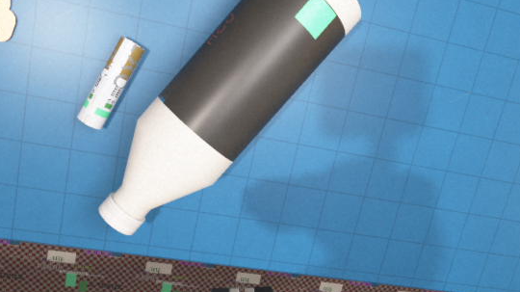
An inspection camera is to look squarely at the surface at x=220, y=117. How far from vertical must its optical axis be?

1°.

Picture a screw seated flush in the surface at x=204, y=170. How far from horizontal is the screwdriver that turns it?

60°.

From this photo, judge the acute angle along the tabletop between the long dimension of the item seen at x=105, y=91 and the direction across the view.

58°.

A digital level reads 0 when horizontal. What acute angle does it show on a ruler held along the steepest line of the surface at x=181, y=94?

48°.

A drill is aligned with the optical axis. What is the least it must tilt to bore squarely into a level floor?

17°.

